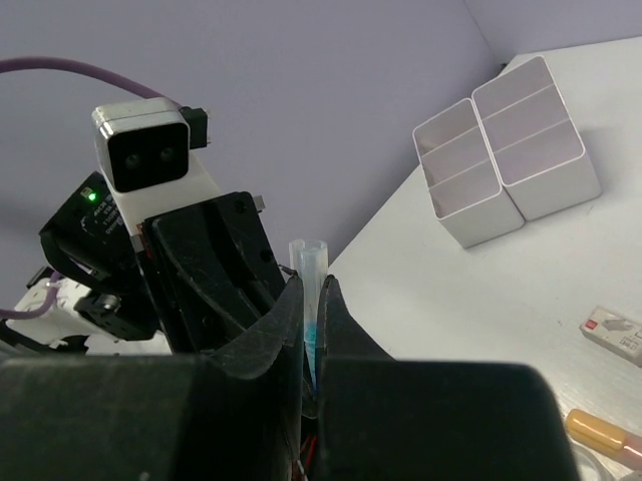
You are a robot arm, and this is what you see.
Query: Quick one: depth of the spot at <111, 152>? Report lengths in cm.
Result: 18.8
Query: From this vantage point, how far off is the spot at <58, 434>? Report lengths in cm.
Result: 3.0
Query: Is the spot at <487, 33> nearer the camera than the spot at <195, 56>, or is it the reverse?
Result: spot at <195, 56>
